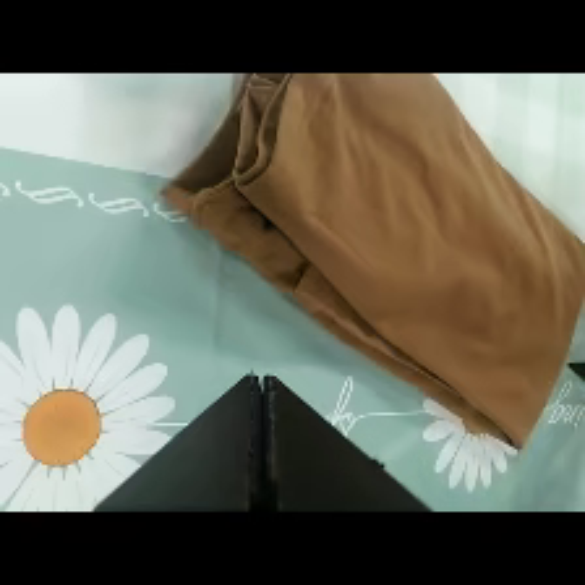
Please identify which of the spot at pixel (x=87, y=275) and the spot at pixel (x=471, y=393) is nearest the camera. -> The spot at pixel (x=87, y=275)
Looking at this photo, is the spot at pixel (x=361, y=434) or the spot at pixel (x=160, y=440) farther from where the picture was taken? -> The spot at pixel (x=361, y=434)
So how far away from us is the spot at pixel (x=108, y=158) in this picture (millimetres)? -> 322 mm
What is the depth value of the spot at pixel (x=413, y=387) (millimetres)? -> 440 mm
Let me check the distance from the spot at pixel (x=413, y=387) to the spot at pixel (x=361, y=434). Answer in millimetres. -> 56 mm
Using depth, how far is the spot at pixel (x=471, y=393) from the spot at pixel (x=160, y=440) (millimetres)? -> 231 mm
